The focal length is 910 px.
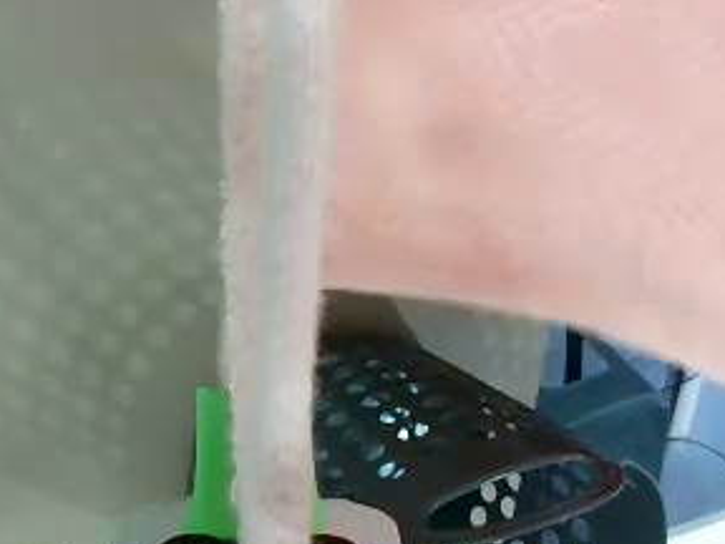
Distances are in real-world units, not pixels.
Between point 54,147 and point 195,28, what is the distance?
0.097 meters

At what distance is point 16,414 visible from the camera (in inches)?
19.17

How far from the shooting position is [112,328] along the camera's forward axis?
495 mm

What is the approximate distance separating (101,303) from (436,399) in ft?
0.623

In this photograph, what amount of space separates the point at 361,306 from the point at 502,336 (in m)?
0.114

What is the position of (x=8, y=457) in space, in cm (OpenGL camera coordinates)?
(-20.2, -11.0, -49.4)

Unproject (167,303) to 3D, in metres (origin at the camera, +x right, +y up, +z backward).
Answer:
(-0.109, -0.018, -0.504)

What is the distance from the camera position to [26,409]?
489 mm

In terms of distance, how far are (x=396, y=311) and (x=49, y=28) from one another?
27.1 centimetres

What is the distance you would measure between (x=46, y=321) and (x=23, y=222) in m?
0.058

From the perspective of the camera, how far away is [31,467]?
0.502 m

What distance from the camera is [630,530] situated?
0.482 meters

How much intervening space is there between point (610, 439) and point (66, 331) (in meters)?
1.079

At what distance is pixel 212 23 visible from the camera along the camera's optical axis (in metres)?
0.462

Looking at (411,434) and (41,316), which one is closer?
(411,434)

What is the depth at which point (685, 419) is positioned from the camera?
220.9cm

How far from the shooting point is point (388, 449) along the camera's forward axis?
0.398 metres

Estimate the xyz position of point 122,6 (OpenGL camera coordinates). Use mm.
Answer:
(-121, 135, -439)

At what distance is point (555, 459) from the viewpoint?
0.384 m
